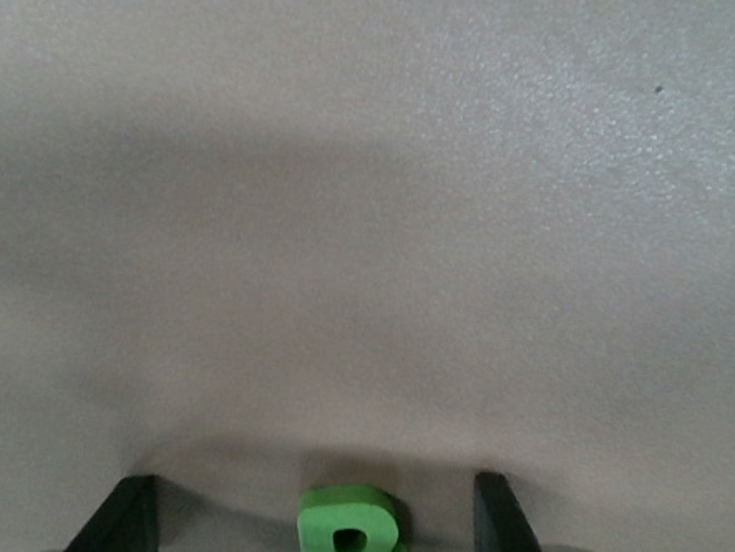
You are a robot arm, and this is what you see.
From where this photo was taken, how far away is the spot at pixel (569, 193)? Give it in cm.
Its depth is about 13.8 cm.
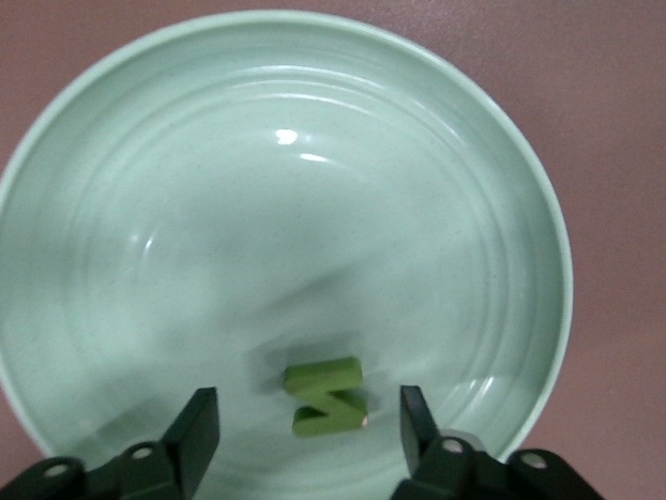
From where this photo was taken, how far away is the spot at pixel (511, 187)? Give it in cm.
Its depth is about 13.9 cm.
